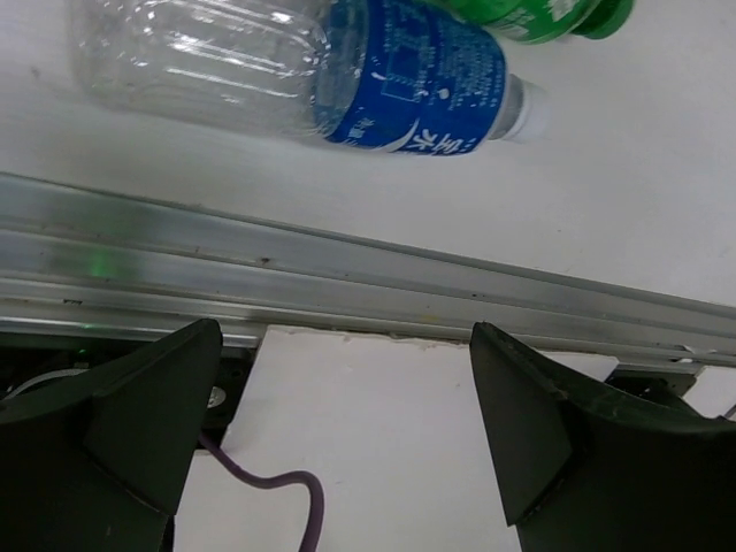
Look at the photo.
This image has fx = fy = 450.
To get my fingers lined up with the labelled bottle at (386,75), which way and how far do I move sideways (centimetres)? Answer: 1.5 cm to the right
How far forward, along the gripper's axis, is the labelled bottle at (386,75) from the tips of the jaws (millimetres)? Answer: 85 mm
